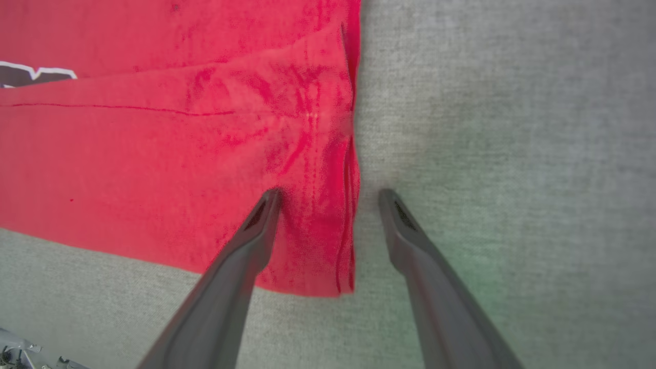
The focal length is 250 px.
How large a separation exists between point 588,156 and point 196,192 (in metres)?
0.151

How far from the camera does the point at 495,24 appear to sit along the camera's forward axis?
0.268ft

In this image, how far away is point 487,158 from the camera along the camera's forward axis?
0.086m

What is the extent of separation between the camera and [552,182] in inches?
3.24

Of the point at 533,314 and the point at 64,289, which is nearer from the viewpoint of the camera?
the point at 533,314

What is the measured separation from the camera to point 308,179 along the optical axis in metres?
0.099

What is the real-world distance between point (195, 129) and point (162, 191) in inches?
1.39

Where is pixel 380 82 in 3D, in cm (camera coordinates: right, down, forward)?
(2.0, -3.6, 9.1)

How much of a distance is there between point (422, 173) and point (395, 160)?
0.011 meters

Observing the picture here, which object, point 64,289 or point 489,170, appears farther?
point 64,289

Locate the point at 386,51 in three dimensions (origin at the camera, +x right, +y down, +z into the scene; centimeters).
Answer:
(2.1, -4.7, 8.9)

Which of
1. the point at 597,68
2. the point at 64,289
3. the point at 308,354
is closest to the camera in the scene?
the point at 597,68

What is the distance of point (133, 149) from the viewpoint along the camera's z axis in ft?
0.392

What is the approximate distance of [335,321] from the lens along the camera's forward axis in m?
0.106

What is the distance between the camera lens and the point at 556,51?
0.079m

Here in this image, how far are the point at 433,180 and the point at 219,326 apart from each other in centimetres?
8.0

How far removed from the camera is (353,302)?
103 mm

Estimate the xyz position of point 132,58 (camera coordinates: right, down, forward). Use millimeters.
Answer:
(-92, -59, 115)

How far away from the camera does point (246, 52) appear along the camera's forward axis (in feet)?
0.329

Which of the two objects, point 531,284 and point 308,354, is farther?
point 308,354

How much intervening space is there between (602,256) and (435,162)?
0.066 meters

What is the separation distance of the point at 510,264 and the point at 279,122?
10.1 centimetres

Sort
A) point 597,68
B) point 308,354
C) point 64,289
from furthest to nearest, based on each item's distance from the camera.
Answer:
point 64,289, point 308,354, point 597,68
